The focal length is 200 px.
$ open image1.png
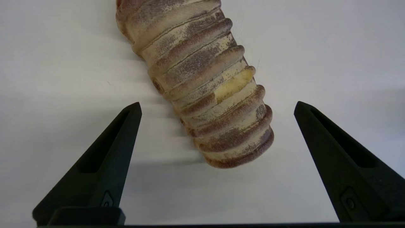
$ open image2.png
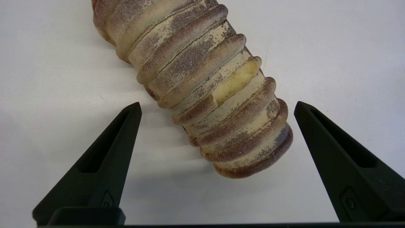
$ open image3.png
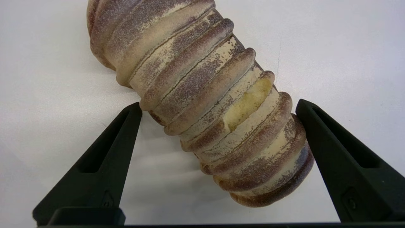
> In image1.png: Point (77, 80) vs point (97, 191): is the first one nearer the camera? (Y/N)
N
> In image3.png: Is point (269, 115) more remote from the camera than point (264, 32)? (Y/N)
N
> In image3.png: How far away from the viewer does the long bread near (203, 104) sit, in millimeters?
Maybe 93 millimetres.
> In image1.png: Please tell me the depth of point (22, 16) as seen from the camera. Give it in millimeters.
129 millimetres from the camera.
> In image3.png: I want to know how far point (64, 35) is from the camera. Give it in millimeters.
Looks like 126 millimetres.
